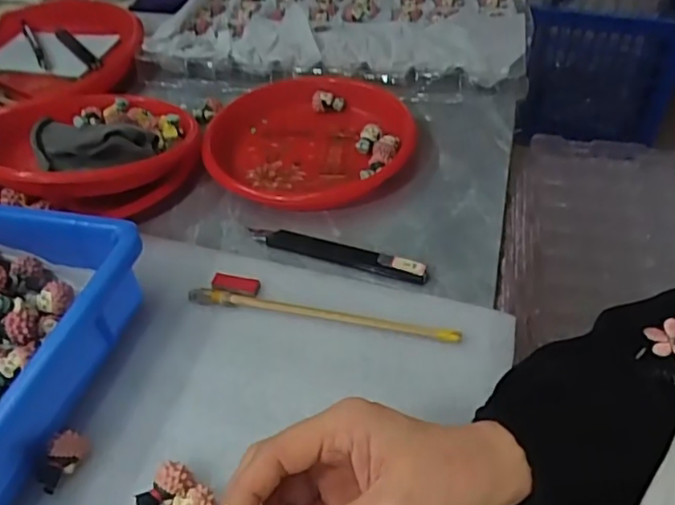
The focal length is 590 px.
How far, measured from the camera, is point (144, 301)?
0.415 metres

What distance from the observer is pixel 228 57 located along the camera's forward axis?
2.024 ft

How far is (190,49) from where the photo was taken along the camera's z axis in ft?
2.063

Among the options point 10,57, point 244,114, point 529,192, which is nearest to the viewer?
point 244,114

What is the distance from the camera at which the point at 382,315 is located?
388 mm

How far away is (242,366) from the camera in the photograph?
0.376m

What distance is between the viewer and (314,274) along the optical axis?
0.427 m

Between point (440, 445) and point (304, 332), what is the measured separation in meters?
0.152

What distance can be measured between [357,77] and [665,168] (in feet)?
1.998

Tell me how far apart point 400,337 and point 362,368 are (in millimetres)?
32

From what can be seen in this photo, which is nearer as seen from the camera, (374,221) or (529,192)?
(374,221)

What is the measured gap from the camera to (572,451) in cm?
26.8

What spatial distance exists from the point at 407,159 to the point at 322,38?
211mm

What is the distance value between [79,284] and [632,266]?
687 mm

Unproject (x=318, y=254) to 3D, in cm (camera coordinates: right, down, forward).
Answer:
(-1.4, 0.2, 44.1)

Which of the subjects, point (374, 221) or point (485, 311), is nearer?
point (485, 311)

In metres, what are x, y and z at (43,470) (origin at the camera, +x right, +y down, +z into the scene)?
(-0.158, 0.117, 0.319)

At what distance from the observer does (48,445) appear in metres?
0.326

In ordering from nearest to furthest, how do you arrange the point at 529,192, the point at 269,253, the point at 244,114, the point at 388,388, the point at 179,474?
the point at 179,474, the point at 388,388, the point at 269,253, the point at 244,114, the point at 529,192

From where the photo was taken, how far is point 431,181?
49.8 cm

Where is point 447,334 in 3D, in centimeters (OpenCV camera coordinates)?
(6.9, 5.2, 37.3)

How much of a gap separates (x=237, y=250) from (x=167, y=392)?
0.126 metres

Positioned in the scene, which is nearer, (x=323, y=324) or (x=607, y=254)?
(x=323, y=324)
